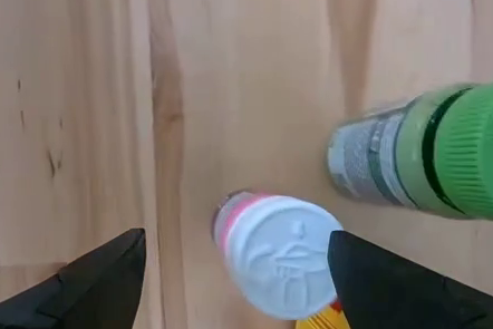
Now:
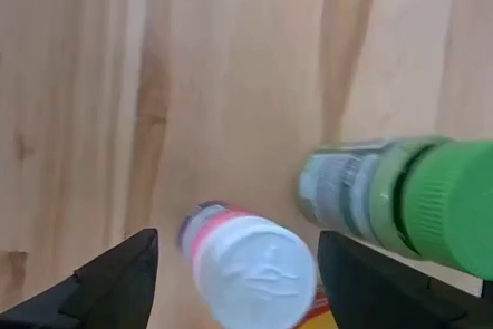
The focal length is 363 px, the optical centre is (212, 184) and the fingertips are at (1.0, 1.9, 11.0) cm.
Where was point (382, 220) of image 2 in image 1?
[415, 181]
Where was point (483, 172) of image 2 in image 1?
out of view
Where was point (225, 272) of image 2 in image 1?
[251, 256]
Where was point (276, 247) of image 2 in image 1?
[301, 222]
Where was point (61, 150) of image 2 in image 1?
[87, 160]
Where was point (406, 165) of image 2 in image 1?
[433, 119]
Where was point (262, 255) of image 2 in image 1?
[288, 233]
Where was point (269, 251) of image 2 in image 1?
[295, 227]
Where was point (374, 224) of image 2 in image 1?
[407, 188]
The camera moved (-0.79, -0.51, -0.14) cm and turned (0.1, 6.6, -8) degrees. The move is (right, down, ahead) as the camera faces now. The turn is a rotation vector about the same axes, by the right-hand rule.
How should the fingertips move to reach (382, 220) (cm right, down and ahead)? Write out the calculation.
In image 1: (415, 181)
Lens distortion: small
Corrected for the turn = (415, 181) rotated by (-0.1, -6.6, 8) degrees = (362, 206)
Shift in x = 362 - 382 = -20 px
Pixels from centre = 362 - 212 = 150 px
Depth = (focal length * move right - pixels from centre * move ahead) / shift = (363 * (-0.79) - 150 * (-0.14)) / (-20) = (-286.77 - (-21)) / (-20) = -265.77 / (-20) = 13.3 cm
Right of the camera = (x - centre x) * depth / focal length = (382 - 212) * 13.3 / 363 = 6.2 cm
Down from the camera = (y - centre y) * depth / focal length = (220 - 184) * 13.3 / 363 = 1.3 cm
From the fingertips = (right, down, depth) - fingertips = (6.2, 1.3, 13.3) - (1.0, 1.9, 11.0) = (5.2, -0.6, 2.3) cm
Is that point where the fingertips would close? no
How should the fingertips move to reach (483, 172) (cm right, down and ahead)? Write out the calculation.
In image 1: out of view, so can't triangulate
Depth by eye: about 11.0 cm
Right of the camera: about 8.4 cm
Down from the camera: about -0.4 cm
From the fingertips = (right, down, depth) - fingertips = (8.4, -0.4, 11.0) - (1.0, 1.9, 11.0) = (7.4, -2.3, 0.0) cm
Is that point where the fingertips would close? no
